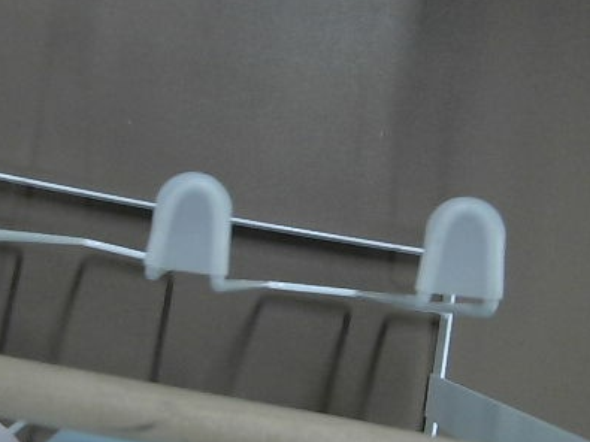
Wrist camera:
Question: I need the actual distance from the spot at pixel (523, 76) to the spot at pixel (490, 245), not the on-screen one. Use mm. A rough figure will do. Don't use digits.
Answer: One hundred ninety-seven millimetres

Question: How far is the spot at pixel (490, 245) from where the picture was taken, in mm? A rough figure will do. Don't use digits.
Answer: One hundred seventy-two millimetres

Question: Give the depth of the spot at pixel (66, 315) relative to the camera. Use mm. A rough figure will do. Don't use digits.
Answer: Three hundred fifteen millimetres

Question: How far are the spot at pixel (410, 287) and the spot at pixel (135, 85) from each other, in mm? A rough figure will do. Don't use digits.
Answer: One hundred sixty-three millimetres

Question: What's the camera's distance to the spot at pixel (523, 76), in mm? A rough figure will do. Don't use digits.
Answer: Three hundred forty-four millimetres

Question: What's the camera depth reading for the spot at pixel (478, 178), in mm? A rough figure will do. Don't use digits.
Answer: Three hundred thirty-seven millimetres

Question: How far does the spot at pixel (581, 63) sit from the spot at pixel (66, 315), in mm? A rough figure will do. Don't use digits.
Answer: Two hundred seventy-four millimetres

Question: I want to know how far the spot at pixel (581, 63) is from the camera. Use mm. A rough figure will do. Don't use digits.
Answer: Three hundred forty-seven millimetres

